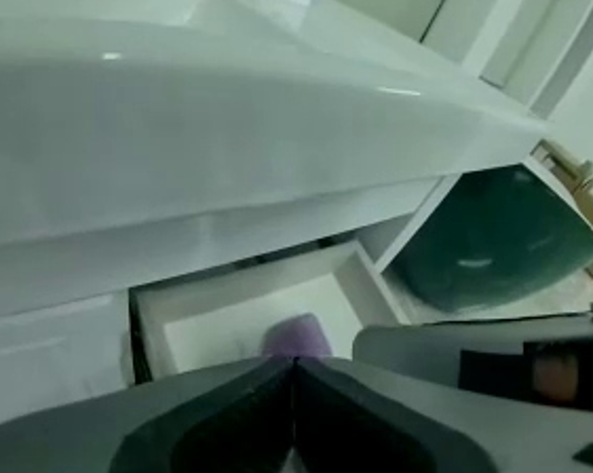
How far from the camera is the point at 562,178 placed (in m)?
2.111

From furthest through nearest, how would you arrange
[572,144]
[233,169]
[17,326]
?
[572,144]
[17,326]
[233,169]

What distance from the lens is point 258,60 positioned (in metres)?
0.068

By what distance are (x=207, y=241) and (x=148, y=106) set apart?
0.117 meters

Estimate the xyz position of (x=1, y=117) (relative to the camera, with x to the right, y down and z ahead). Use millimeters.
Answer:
(-52, -20, 41)

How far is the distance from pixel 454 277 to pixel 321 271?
806 mm

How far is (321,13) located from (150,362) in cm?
43.1

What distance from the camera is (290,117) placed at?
0.080 m

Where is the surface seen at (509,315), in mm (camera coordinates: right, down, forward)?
(971, 380, 1306)

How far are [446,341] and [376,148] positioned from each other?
0.254ft

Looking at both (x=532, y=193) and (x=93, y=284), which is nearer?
(x=93, y=284)

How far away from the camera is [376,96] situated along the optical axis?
0.093 meters

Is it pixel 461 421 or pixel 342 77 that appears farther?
pixel 342 77

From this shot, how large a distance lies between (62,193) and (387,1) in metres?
1.154

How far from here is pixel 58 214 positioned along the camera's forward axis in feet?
0.203

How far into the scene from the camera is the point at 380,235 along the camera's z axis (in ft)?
1.239

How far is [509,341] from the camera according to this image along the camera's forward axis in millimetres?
92

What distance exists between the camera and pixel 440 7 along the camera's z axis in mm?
987

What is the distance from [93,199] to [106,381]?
0.848 ft

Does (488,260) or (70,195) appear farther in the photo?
(488,260)

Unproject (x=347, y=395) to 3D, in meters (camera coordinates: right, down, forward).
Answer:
(0.013, 0.042, 0.080)

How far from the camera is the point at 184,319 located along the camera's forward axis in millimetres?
299

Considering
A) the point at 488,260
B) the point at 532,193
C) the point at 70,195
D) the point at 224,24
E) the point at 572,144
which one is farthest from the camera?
the point at 572,144
